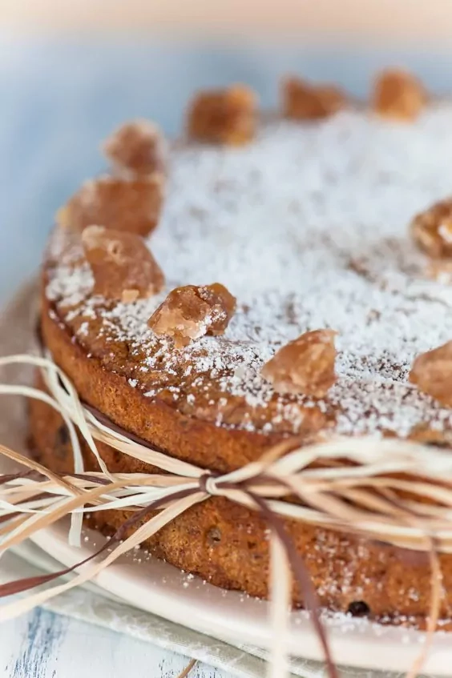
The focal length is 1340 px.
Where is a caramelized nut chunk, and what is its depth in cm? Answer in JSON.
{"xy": [115, 205], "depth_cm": 40.3}
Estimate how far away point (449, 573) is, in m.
0.32
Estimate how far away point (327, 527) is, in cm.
32.1
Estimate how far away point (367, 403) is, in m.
0.33
